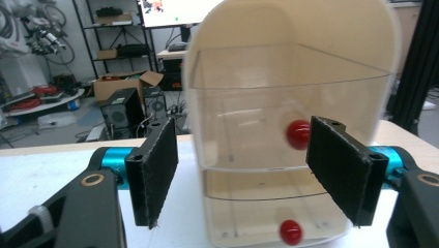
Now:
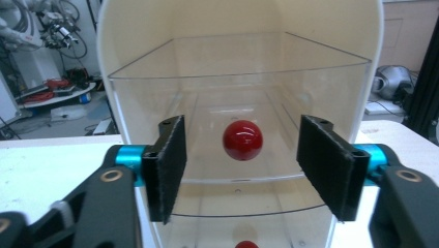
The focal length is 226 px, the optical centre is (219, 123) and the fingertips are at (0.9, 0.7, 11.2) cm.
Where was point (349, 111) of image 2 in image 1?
[367, 116]
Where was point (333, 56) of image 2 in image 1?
[353, 68]
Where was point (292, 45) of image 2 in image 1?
[307, 57]
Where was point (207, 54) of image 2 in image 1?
[229, 63]
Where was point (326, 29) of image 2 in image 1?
[345, 45]
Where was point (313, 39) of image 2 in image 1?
[331, 52]
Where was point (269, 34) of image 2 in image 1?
[284, 46]
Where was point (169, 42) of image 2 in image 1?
[199, 54]
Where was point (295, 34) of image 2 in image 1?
[311, 47]
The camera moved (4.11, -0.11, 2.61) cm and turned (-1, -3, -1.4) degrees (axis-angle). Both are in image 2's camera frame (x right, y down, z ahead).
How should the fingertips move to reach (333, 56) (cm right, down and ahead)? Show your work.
Same point in image 1: (353, 68)
Lens distortion: small
Corrected for the turn = (353, 68) rotated by (1, 3, 1.4) degrees = (372, 65)
Shift in x = 372 - 333 = 39 px
Pixels from centre = 372 - 219 = 153 px
Depth = (focal length * move right - pixels from centre * move ahead) / shift = (226 * 4.11 - 153 * 2.61) / 39 = (928.86 - 399.33) / 39 = 529.53 / 39 = 13.6 cm
Right of the camera: about 7.0 cm
Down from the camera: about -4.1 cm
Offset = (right, down, depth) - fingertips = (7.0, -4.1, 13.6) - (0.9, 0.7, 11.2) = (6.1, -4.8, 2.4) cm
Would closing now pinch that exact spot? no
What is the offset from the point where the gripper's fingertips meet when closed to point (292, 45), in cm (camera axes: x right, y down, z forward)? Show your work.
Same point in image 1: (307, 57)
Lens distortion: small
Corrected for the turn = (307, 57) rotated by (1, 3, 1.4) degrees = (323, 54)
Shift in x = 323 - 292 = 31 px
Pixels from centre = 323 - 219 = 104 px
Depth = (focal length * move right - pixels from centre * move ahead) / shift = (226 * 4.11 - 104 * 2.61) / 31 = (928.86 - 271.44) / 31 = 657.42 / 31 = 21.2 cm
Right of the camera = (x - centre x) * depth / focal length = (292 - 219) * 21.2 / 226 = 6.8 cm
Down from the camera = (y - centre y) * depth / focal length = (45 - 123) * 21.2 / 226 = -7.3 cm
Offset = (right, down, depth) - fingertips = (6.8, -7.3, 21.2) - (0.9, 0.7, 11.2) = (5.9, -8.0, 10.0) cm
Would closing now pinch that exact spot? no
